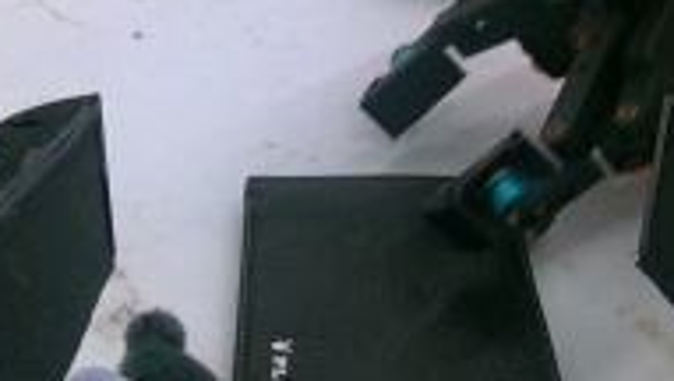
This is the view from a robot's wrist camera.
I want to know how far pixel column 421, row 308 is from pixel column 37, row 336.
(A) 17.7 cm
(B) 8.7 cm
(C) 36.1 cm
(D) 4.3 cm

(A)

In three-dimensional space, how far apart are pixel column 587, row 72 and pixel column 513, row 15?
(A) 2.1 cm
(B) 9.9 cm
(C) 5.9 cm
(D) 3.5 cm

(C)

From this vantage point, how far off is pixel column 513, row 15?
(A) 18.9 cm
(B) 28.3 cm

(B)

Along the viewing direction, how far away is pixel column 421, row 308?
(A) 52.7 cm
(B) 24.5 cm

(B)

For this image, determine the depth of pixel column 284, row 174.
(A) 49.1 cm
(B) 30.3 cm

(B)

